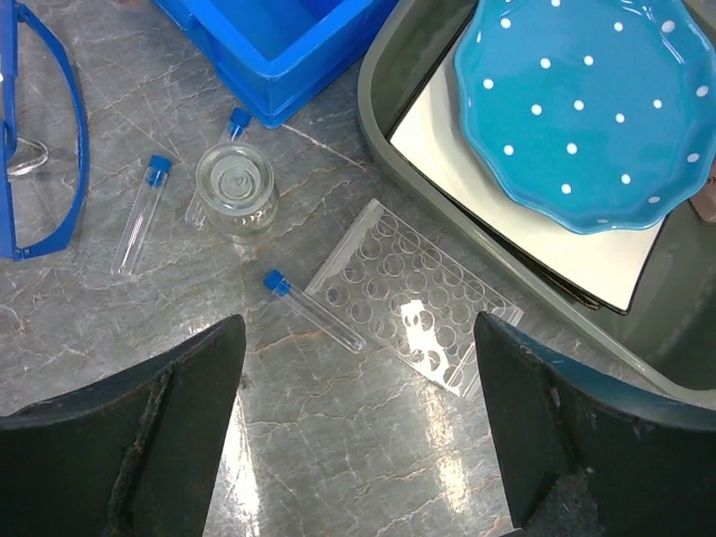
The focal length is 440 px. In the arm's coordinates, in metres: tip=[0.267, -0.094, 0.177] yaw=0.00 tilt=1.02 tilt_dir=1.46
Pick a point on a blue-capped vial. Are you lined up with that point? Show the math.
Blue-capped vial: at (314, 312)
Going straight down, the gripper lands at: (320, 326)
Gap right in the picture ≈ -0.004 m
Gap up in the picture ≈ 0.010 m
Picture right, in the arm's axes = (cos(yaw), sin(yaw)) = (cos(0.00), sin(0.00)) = (1.000, 0.000)
Picture up, in the arm's axes = (-sin(yaw), cos(yaw)) = (0.000, 1.000)
Move = gap right × picture right + gap up × picture up = -0.004 × (1.000, 0.000) + 0.010 × (0.000, 1.000) = (-0.004, 0.010) m
Target = tip + move = (0.267, -0.094) + (-0.004, 0.010) = (0.263, -0.084) m
Distance to move = √((-0.004)² + 0.010²) = 0.011 m
Lined up (within 0.02 m)? 0.011 < 0.02, so yes
